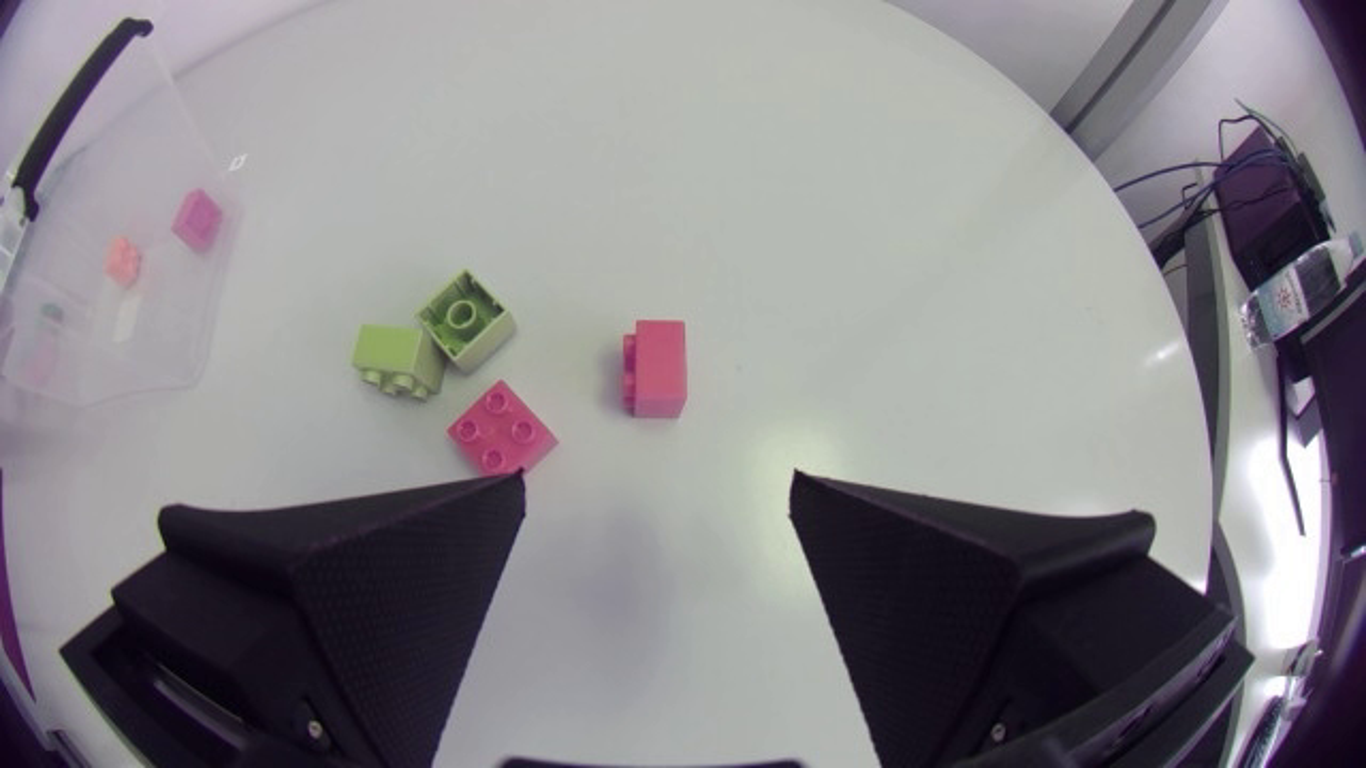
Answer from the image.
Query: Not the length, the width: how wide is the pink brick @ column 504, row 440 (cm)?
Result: 3.4cm
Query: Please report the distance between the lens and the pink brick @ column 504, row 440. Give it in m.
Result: 0.179m
